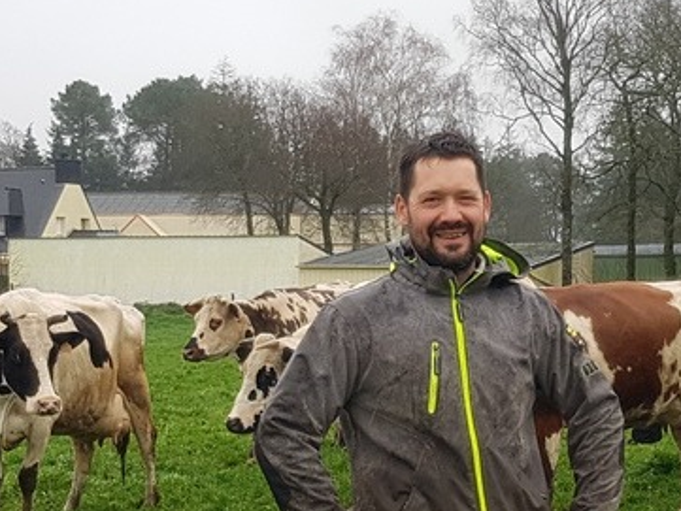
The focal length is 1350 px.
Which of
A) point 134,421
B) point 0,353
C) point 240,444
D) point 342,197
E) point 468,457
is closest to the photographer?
point 468,457

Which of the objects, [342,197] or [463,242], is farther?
[342,197]

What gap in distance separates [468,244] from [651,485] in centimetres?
958

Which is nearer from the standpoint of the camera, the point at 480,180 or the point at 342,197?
the point at 480,180

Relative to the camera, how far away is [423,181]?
3.49 m

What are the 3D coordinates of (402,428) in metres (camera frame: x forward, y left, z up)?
(3.36, -0.16, -0.43)

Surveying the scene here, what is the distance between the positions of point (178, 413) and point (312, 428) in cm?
1478

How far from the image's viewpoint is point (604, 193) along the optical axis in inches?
1849

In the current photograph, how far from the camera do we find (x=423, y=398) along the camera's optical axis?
3.35 metres

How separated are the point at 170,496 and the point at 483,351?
30.5ft

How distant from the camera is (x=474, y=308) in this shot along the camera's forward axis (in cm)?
348

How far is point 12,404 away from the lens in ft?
34.9

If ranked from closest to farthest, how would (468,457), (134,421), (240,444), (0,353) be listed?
(468,457), (0,353), (134,421), (240,444)

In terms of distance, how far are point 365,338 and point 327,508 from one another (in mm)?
442

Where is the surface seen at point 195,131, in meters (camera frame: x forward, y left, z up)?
(80.09, 8.11, 6.98)

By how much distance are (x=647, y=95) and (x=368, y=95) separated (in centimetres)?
1957

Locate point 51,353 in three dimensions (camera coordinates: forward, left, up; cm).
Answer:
(1033, 212, -75)

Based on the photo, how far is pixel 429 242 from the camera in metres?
3.46

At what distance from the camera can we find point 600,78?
4583cm

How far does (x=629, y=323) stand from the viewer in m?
10.8

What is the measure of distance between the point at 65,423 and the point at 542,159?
43564 millimetres

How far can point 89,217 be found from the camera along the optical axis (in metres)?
81.4

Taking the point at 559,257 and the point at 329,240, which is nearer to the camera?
the point at 559,257
